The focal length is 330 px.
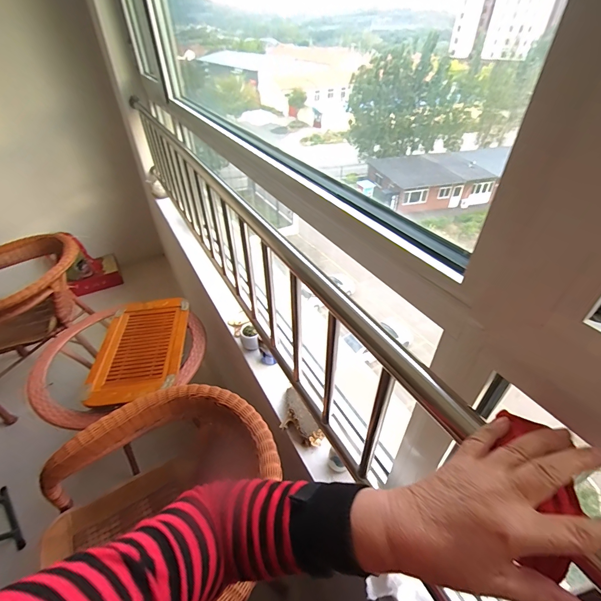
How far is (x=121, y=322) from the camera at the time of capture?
135.4cm

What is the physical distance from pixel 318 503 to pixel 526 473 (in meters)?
0.173

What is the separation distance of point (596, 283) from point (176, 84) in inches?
64.57

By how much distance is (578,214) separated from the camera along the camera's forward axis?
0.804ft

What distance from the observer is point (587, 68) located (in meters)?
0.222

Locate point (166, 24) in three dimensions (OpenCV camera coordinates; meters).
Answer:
(-0.518, -1.066, 1.282)

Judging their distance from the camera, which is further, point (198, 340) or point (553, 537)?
point (198, 340)

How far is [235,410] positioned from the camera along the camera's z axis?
915 millimetres

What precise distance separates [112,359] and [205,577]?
3.624ft

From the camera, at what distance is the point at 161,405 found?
3.227 ft

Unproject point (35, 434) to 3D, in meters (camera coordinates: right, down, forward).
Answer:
(-1.425, 0.719, 1.786)

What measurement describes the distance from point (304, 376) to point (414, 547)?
559mm

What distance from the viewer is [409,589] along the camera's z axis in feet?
1.979

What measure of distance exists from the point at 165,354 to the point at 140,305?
0.327m

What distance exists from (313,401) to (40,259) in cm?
195.1

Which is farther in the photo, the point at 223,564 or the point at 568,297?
the point at 223,564

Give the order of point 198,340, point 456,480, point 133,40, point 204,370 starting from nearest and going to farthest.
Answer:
point 456,480 < point 198,340 < point 133,40 < point 204,370

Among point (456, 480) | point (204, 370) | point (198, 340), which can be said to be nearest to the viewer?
point (456, 480)

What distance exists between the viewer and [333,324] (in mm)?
548

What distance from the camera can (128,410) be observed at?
96.7 centimetres

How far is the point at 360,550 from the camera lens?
269 millimetres

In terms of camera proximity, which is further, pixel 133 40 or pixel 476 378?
pixel 133 40

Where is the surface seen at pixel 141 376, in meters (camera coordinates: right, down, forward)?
(-0.551, 0.263, 1.150)
